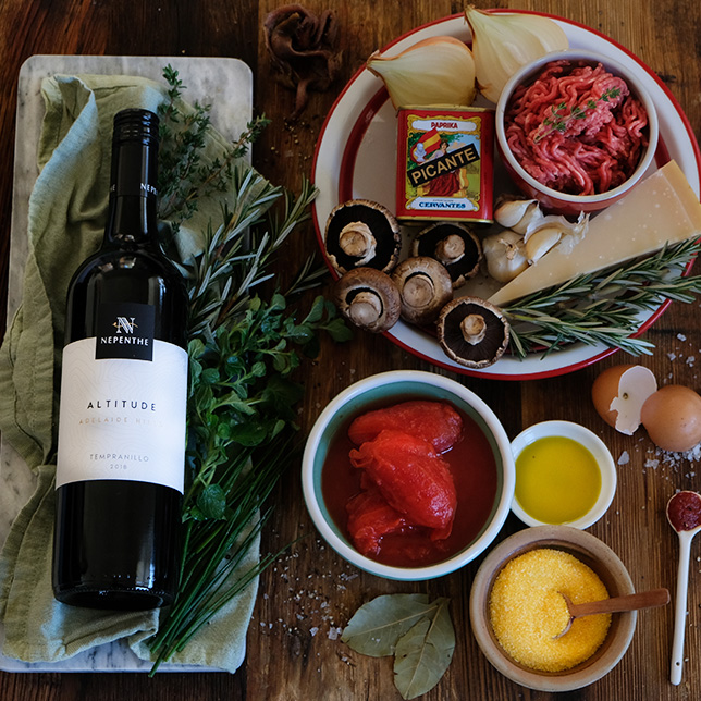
1. If you measured the dark glass wine bottle at pixel x=123, y=401 with a tape, what would you get along its longest side?
Options: 11 inches | 20 inches
11 inches
2. The wooden bowl at pixel x=586, y=556 width?
Options: 4 inches | 9 inches | 2 inches | 19 inches
4 inches
3. Planning a pinch grasp: is the red ceramic bowl at pixel x=549, y=193 narrower than the 2.3 inches finger gap?
Options: Yes | No
No
4. Find the true width of the dark glass wine bottle at pixel x=123, y=401.
Options: 3 inches | 2 inches | 1 inch | 4 inches
3 inches
5. the white bowl of tomatoes at pixel x=408, y=475, width
Options: 5 inches | 3 inches
5 inches
6. Straight-line distance, the red ceramic bowl at pixel x=549, y=193 to the white bowl of tomatoes at pixel x=408, y=475?
Options: 15 inches | 27 inches | 8 inches | 51 inches
8 inches
